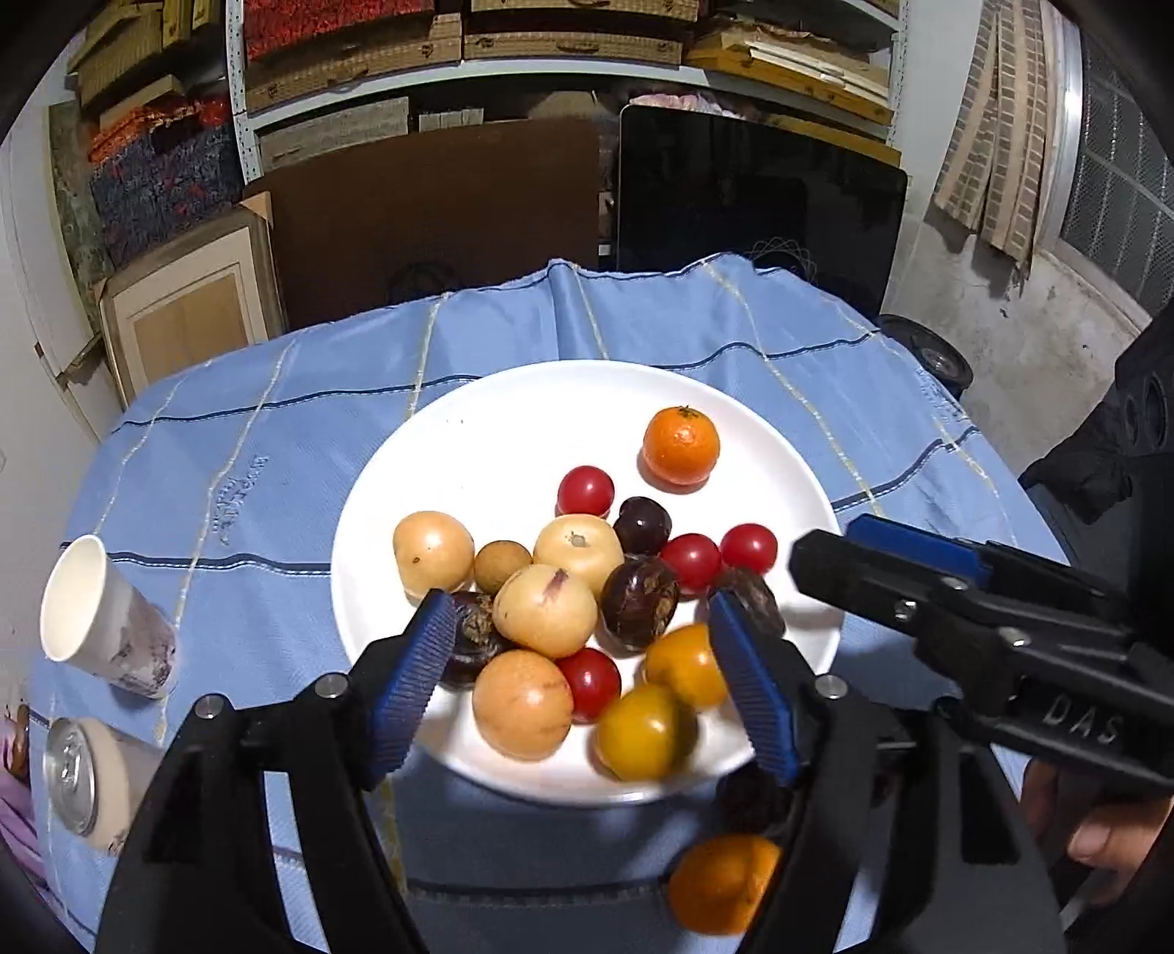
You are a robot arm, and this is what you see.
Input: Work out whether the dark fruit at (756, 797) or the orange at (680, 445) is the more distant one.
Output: orange
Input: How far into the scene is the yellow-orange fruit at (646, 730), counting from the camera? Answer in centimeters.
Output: 13.6
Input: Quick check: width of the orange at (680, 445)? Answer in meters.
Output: 0.044
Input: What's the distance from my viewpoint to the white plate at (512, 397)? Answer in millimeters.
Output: 284
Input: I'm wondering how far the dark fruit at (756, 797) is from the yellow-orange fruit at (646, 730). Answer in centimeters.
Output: 6.0
